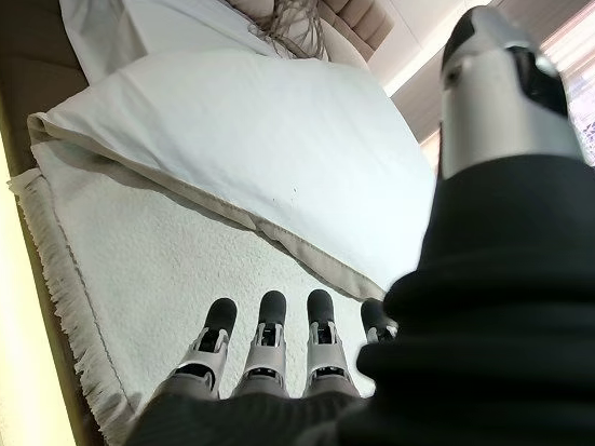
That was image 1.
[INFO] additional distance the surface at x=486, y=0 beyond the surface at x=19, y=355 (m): 1.80
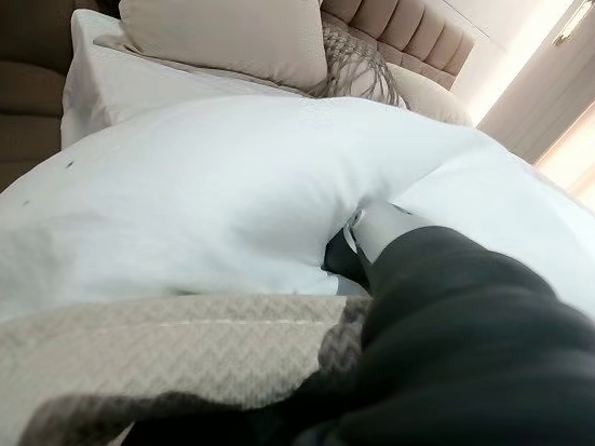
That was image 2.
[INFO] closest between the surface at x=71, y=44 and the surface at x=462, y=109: surface at x=71, y=44
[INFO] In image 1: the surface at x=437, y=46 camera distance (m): 2.44
